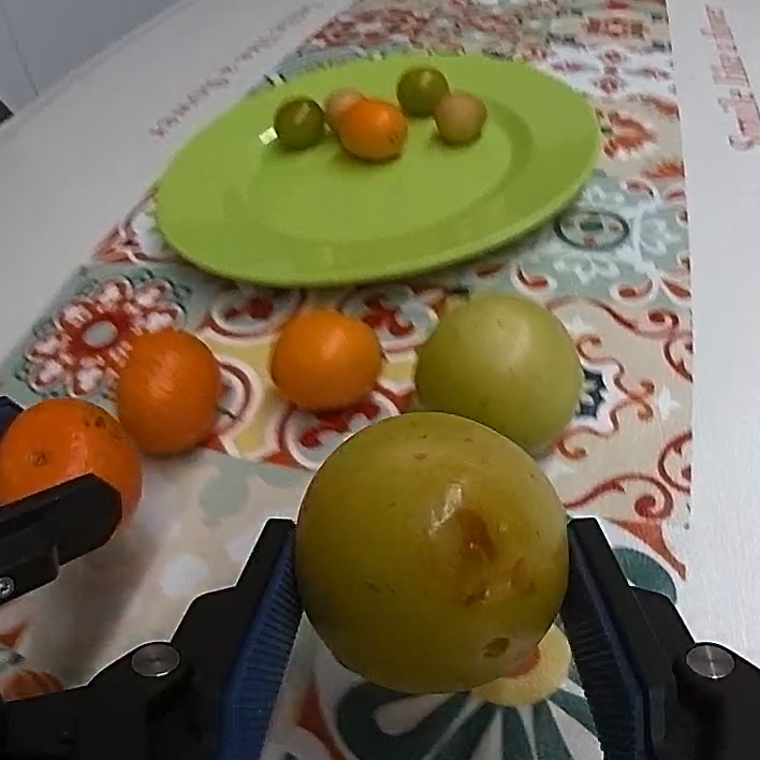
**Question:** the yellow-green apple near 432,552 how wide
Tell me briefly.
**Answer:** The real-world width of the yellow-green apple near 432,552 is close to 0.045 meters.

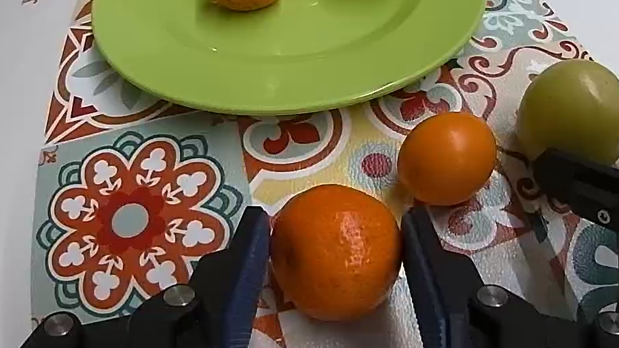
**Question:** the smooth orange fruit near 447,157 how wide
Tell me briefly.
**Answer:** The real-world width of the smooth orange fruit near 447,157 is close to 0.037 meters.

